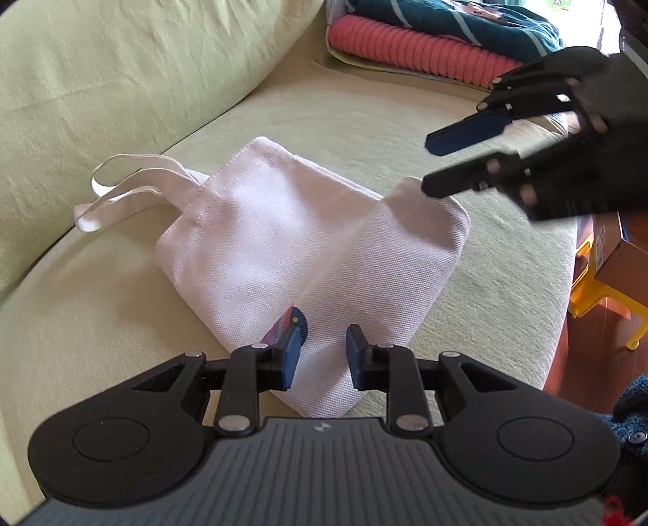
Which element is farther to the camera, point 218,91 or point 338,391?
point 218,91

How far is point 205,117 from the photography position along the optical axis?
0.44 m

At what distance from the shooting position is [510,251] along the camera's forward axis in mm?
210

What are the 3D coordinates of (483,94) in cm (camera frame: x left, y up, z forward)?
(-29.0, 31.0, 43.6)

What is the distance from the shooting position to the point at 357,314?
162 millimetres

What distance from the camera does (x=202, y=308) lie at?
0.20 meters

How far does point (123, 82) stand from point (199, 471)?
18.74 inches

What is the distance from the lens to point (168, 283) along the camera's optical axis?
24.2cm

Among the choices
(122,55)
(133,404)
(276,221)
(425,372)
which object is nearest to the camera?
(133,404)

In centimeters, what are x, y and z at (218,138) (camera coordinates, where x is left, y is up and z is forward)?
(15.5, 18.3, 39.6)

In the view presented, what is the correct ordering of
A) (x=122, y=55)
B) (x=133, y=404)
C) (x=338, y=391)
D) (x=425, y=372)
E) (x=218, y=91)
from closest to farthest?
1. (x=133, y=404)
2. (x=425, y=372)
3. (x=338, y=391)
4. (x=122, y=55)
5. (x=218, y=91)

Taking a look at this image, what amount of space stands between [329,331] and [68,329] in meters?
0.28

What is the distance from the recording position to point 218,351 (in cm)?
19.6

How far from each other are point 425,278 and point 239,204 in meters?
0.14

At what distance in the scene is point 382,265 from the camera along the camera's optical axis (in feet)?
0.56

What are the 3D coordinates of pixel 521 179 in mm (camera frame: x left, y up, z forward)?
(-103, 44, 131)

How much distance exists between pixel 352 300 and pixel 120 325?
0.680 feet

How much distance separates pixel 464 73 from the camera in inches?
17.31

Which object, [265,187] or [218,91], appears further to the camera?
[218,91]

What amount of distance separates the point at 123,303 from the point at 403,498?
0.28m

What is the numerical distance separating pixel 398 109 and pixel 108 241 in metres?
0.41

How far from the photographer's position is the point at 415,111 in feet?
1.22

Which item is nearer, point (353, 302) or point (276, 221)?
point (353, 302)
